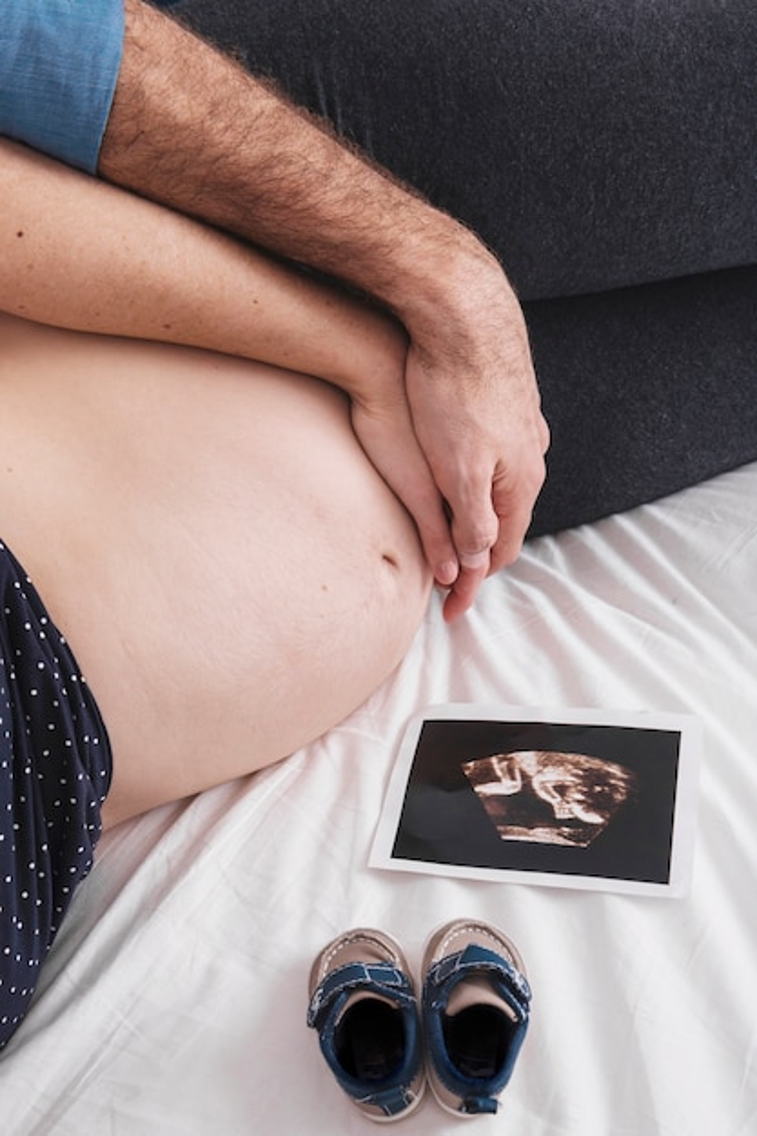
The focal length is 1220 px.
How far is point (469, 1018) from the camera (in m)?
0.779
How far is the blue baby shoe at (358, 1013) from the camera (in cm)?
80.1
